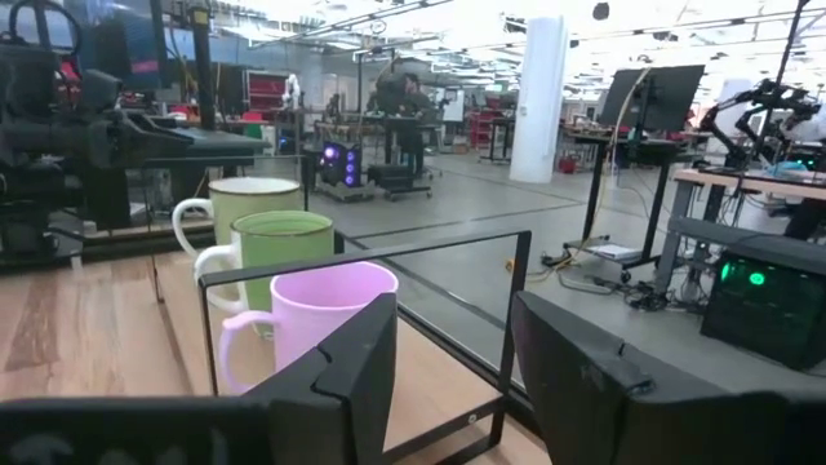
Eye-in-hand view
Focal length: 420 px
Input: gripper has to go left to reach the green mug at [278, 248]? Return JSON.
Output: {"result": true}
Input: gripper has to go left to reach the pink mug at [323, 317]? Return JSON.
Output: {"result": true}
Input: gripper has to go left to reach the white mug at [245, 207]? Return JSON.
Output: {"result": true}
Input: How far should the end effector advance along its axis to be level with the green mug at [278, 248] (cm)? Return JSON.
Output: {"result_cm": 21.6}
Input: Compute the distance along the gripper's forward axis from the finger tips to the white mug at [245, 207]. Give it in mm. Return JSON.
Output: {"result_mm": 309}
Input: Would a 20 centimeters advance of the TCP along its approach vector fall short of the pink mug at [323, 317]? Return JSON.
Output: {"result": false}
